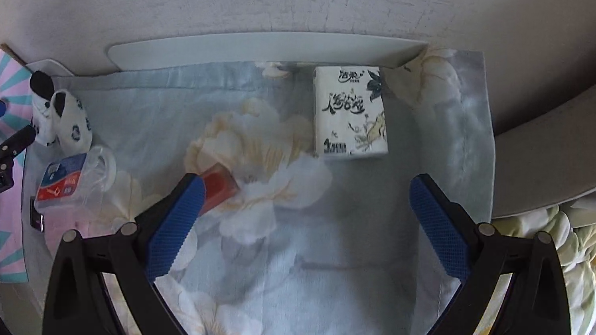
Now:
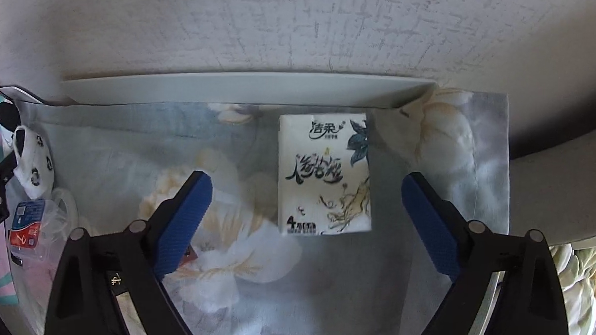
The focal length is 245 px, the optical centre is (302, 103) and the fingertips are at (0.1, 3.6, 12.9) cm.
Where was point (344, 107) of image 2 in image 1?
[362, 65]
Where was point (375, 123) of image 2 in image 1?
[386, 79]
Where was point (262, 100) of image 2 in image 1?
[300, 58]
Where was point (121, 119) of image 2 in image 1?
[168, 80]
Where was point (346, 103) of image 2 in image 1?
[363, 62]
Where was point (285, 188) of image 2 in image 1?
[321, 118]
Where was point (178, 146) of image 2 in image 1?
[226, 97]
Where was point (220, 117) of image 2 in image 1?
[264, 73]
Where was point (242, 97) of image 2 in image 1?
[285, 56]
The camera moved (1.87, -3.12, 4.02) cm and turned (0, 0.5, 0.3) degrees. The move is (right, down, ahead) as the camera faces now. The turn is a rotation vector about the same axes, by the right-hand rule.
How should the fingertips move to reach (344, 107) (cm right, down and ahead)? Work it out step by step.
In image 1: (362, 65)
Lens distortion: small
Without the rotation = (362, 65) rotated by (0, -0.5, -0.3) degrees = (360, 65)
Parallax in y = 65 - 107 = -42 px
Pixels from centre = 65 - 103 = -38 px
Depth = (focal length × move down - pixels from centre × move ahead) / parallax = (245 × (-3.12) - (-38) × 4.02) / (-42) = (-764.4 - (-152.76)) / (-42) = -611.64 / (-42) = 14.6 cm
Right of the camera = (x - centre x) × depth / focal length = (344 - 302) × 14.6 / 245 = 2.5 cm
Down from the camera = (y - centre y) × depth / focal length = (107 - 103) × 14.6 / 245 = 0.2 cm
Offset = (right, down, depth) - fingertips = (2.5, 0.2, 14.6) - (0.1, 3.6, 12.9) = (2.4, -3.4, 1.7) cm
Between the fingers? no
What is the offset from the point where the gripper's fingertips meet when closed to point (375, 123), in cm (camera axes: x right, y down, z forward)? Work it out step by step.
In image 1: (386, 79)
Lens distortion: too large to triangulate
Depth ≈ 13.7 cm
Right of the camera = (x - centre x) × depth / focal length = (375 - 302) × 13.7 / 245 = 4.1 cm
Down from the camera = (y - centre y) × depth / focal length = (123 - 103) × 13.7 / 245 = 1.1 cm
Offset = (right, down, depth) - fingertips = (4.1, 1.1, 13.7) - (0.1, 3.6, 12.9) = (4.0, -2.5, 0.8) cm
Between the fingers? no
